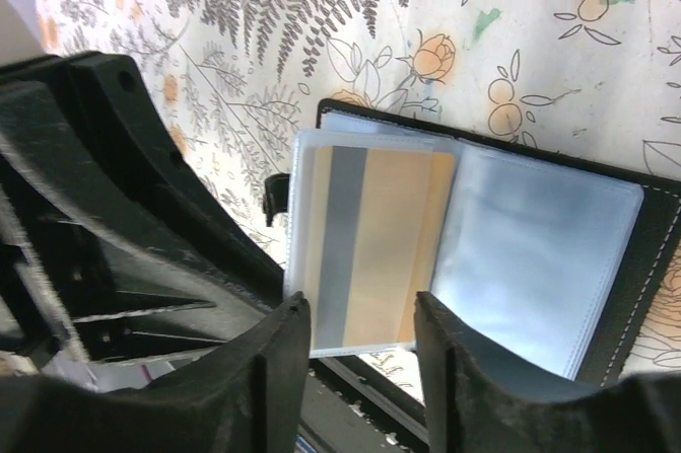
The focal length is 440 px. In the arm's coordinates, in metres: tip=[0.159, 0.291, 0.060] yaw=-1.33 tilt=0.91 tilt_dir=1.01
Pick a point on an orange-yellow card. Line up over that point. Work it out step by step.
Orange-yellow card: pixel (378, 248)
Where the gripper would land: (435, 270)
Error right in the image ≈ -0.013 m
Error up in the image ≈ 0.011 m
Image right, in the arm's axes = (cos(yaw), sin(yaw)) = (cos(-1.33), sin(-1.33)) = (0.238, -0.971)
Image up, in the arm's axes = (-sin(yaw), cos(yaw)) = (0.971, 0.238)
Move = error right * image right + error up * image up = -0.013 * (0.238, -0.971) + 0.011 * (0.971, 0.238) = (0.008, 0.015) m
Goal = tip + move = (0.159, 0.291) + (0.008, 0.015) = (0.167, 0.306) m
Distance to move = sqrt(0.008^2 + 0.015^2) = 0.017 m
Lined up to begin with (within 0.02 m)? 0.017 < 0.02, so yes
